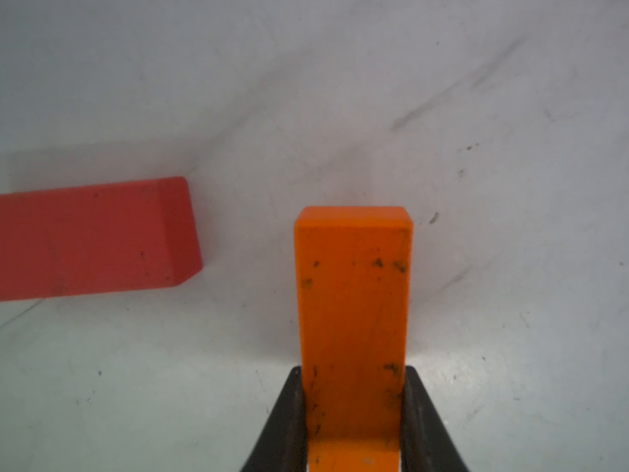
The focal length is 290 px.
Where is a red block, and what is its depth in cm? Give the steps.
Pixel: (76, 239)
Edges: (71, 187), (81, 294)
Size in pixels = sqrt((81 - 71)^2 + (294 - 187)^2) = 107 px
Real size: about 2.8 cm
Depth = focal length * real size / size in pixels = 290 * 2.8 / 107 = 7.6 cm
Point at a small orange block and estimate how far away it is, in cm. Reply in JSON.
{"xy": [353, 305], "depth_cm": 7.2}
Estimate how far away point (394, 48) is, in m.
0.08
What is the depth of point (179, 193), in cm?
8.4
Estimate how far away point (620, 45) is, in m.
0.08
